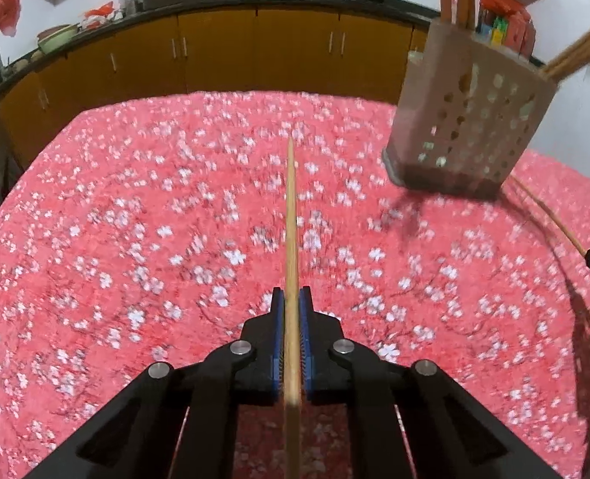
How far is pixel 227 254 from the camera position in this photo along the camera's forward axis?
16.3 cm

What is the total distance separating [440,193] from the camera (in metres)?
0.214

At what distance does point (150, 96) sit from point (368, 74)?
116.0 cm

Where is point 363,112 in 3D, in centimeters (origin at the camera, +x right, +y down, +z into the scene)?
(8.6, -15.8, 29.7)

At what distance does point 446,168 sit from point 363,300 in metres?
0.140

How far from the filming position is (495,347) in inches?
5.06

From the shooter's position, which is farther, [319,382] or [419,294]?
[419,294]

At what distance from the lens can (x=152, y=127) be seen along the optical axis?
256mm

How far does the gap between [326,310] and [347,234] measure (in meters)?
0.058

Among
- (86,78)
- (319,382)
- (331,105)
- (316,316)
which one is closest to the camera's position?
(319,382)

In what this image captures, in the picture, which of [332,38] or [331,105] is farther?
[332,38]

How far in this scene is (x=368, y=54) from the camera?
3.379 ft

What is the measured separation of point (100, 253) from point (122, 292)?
4.1 centimetres

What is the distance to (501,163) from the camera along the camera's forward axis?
0.603 ft

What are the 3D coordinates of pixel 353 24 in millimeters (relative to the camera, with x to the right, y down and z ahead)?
(278, -987, 906)

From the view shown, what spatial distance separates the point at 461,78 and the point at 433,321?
6.39 inches

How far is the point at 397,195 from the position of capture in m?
0.207

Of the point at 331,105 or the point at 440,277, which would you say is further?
the point at 331,105

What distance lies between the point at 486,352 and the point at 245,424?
0.149 m

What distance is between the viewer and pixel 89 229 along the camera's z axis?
0.165 metres

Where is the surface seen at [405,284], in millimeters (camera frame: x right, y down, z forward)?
(70, 29, 157)

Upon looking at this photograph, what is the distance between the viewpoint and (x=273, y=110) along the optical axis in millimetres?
283

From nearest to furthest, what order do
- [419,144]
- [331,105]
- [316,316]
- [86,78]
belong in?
1. [316,316]
2. [419,144]
3. [331,105]
4. [86,78]
